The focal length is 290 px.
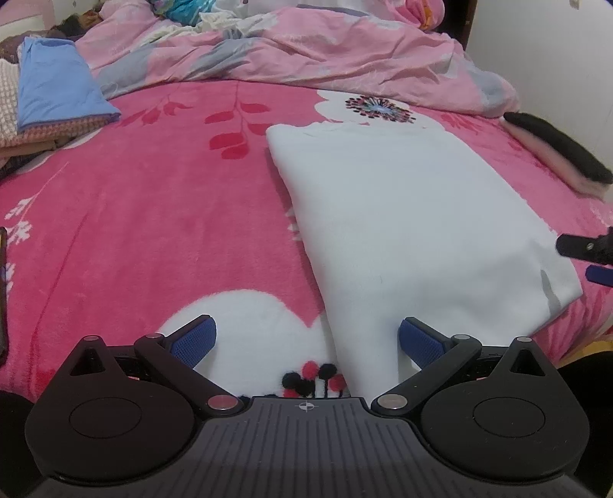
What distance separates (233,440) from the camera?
1.92 inches

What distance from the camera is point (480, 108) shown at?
55.3 centimetres

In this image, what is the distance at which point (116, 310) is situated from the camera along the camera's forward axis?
15.4cm

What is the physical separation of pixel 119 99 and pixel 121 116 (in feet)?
0.385

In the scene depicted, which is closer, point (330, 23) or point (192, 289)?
point (192, 289)

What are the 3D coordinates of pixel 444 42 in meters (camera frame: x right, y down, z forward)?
(0.364, -0.555, 0.546)

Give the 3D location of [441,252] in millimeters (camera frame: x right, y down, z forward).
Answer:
(89, 1, 175)

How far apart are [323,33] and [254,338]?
2.192 ft

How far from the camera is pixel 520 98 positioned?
3.927ft

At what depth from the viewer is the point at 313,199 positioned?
20.0 centimetres

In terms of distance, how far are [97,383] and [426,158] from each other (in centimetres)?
29.9

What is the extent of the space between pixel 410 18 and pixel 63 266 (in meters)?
1.080

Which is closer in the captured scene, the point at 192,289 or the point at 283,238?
the point at 192,289

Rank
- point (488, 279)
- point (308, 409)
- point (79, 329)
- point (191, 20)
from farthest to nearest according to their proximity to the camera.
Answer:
point (191, 20) → point (488, 279) → point (79, 329) → point (308, 409)

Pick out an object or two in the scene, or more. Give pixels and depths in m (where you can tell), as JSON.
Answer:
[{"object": "white garment", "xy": [414, 215], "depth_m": 0.196}, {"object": "pink flowered blanket", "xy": [153, 215], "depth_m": 0.218}, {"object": "folded blue garment", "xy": [58, 88]}]

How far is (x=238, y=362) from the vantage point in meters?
0.147

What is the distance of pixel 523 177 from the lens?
367mm

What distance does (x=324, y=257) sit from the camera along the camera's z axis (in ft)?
0.563
